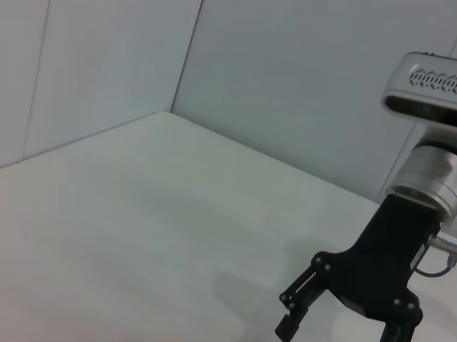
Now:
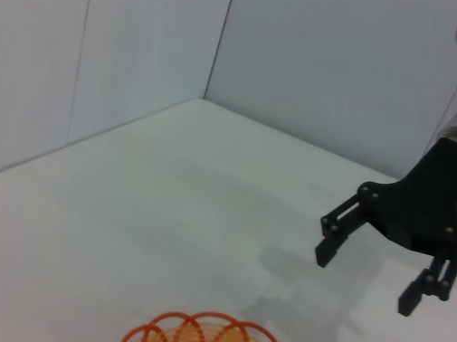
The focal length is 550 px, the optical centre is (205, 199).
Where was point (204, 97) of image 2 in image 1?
[171, 110]
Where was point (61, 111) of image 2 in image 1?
[17, 123]
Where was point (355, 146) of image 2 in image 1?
[321, 165]
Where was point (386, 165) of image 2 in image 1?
[352, 185]
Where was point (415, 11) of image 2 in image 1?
[382, 33]
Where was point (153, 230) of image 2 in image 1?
[112, 250]
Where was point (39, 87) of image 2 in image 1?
out of view
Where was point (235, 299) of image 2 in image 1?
[197, 326]
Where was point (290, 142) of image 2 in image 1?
[256, 160]
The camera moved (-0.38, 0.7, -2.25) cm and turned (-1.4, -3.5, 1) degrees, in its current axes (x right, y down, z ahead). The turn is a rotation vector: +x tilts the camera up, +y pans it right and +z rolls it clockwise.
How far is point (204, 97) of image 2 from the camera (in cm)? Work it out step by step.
Same point in image 1: (171, 110)
Lens distortion: small
Corrected for the turn = (171, 110) rotated by (1.4, 3.5, -1) degrees = (203, 97)
Disparity in x = 203 - 204 = -1 px, too small to triangulate
Depth by eye ≈ 105.4 cm
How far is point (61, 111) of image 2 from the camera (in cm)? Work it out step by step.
Same point in image 1: (17, 123)
Lens distortion: small
Corrected for the turn = (17, 123) rotated by (1.4, 3.5, -1) degrees = (52, 114)
Disparity in x = 52 - 61 = -9 px, too small to triangulate
Depth by eye ≈ 65.5 cm
